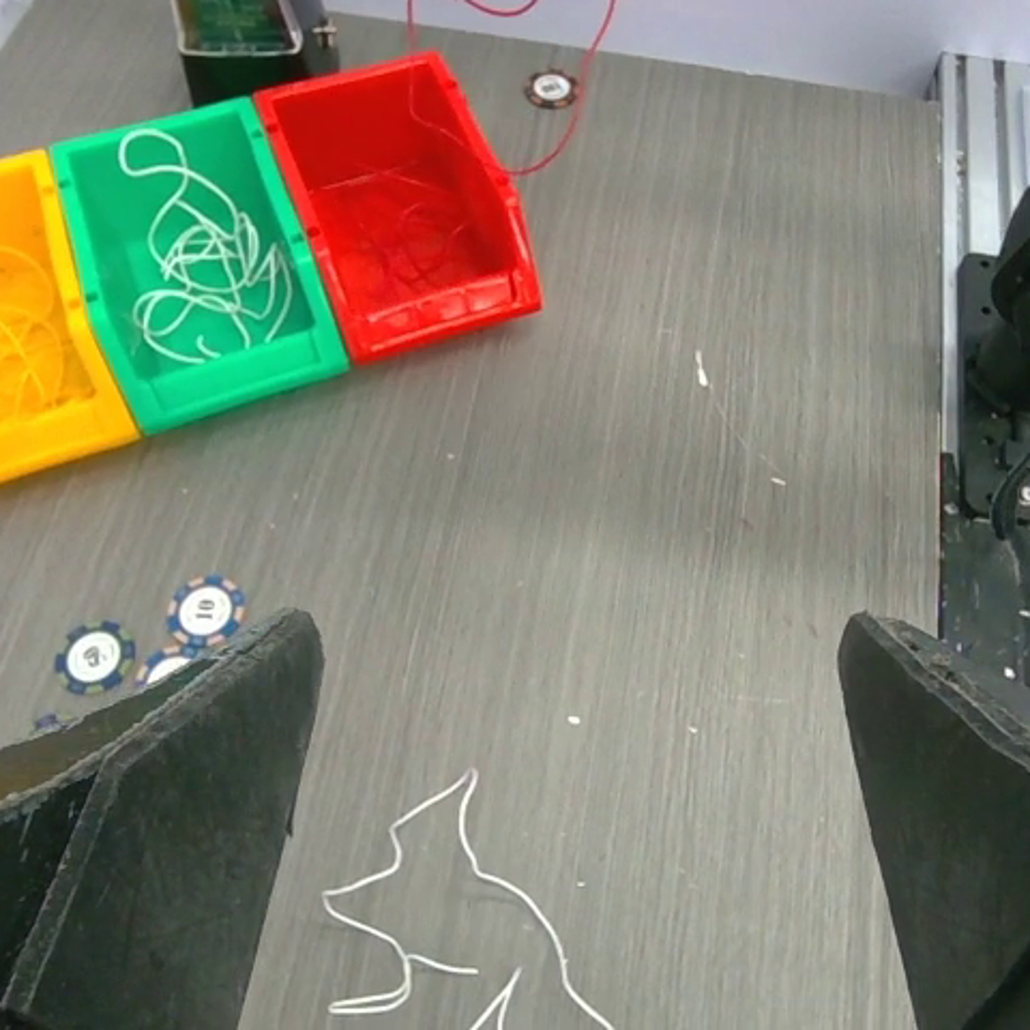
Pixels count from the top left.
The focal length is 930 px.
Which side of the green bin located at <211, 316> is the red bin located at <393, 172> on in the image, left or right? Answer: right
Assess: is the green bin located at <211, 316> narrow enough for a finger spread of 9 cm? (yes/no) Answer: no
